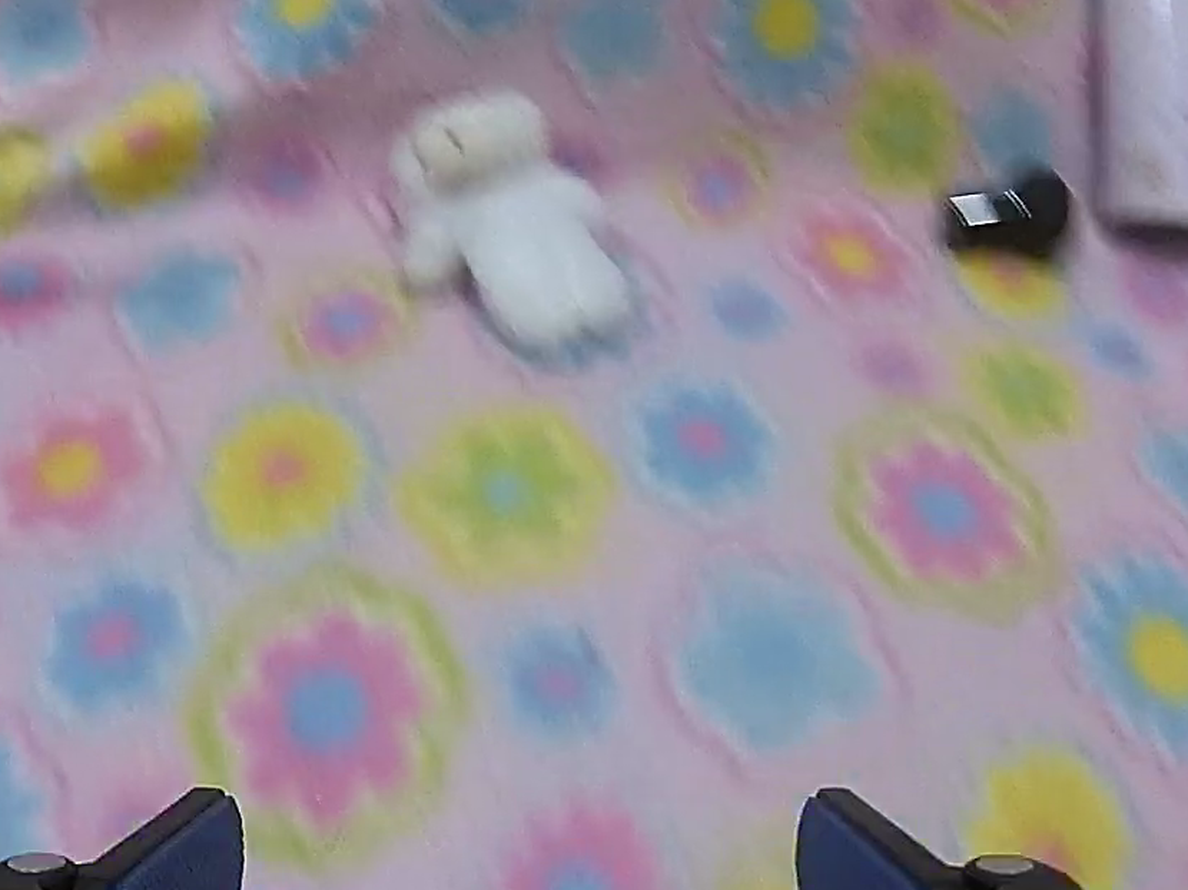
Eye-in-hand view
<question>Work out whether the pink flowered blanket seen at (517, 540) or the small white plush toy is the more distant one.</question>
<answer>the small white plush toy</answer>
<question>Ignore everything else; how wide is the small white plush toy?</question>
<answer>73 millimeters</answer>
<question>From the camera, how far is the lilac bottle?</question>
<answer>352 millimeters</answer>
